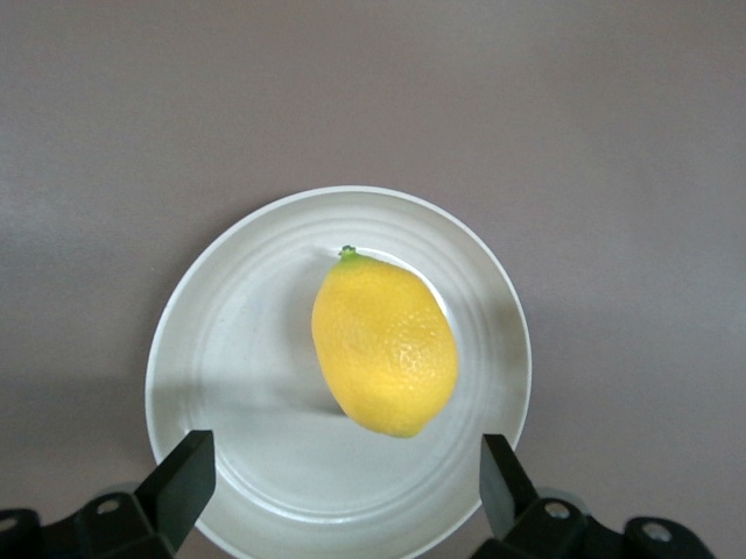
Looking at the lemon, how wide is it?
About 6.9cm.

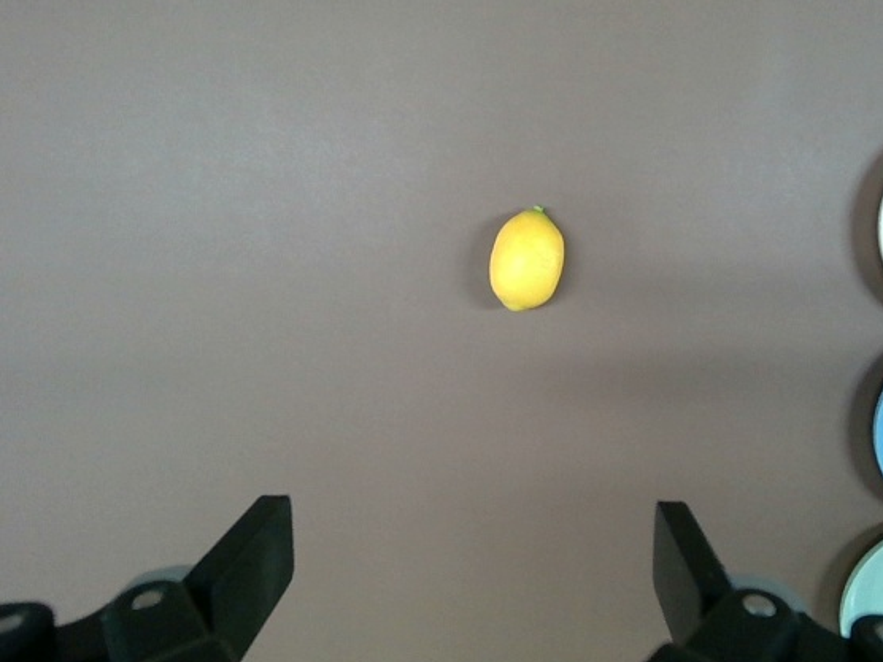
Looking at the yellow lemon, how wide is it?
About 6.2cm.

